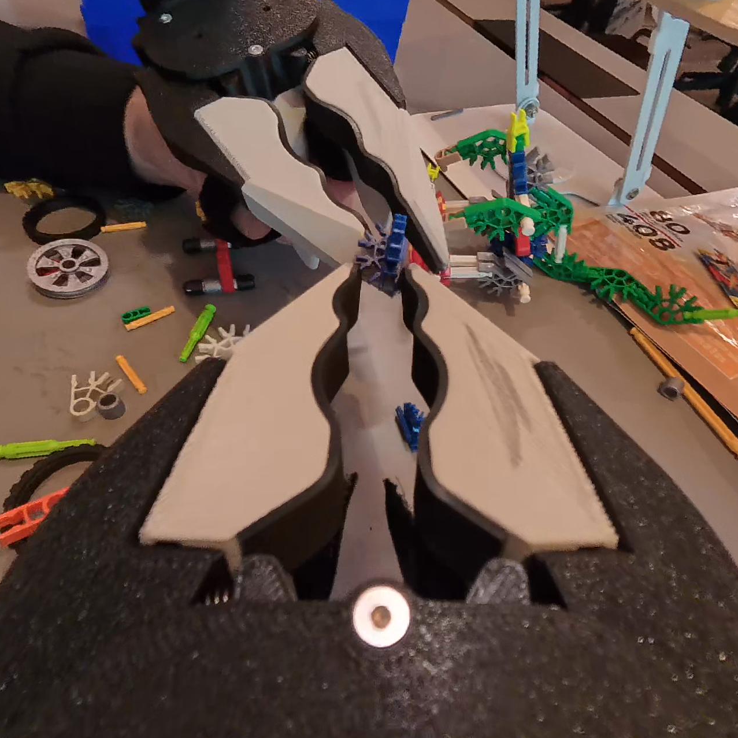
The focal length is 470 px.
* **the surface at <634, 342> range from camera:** 11 in
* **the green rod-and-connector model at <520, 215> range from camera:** 9 in
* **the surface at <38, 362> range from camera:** 9 in
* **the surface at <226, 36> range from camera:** 7 in
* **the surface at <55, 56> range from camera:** 10 in
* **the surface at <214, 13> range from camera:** 7 in
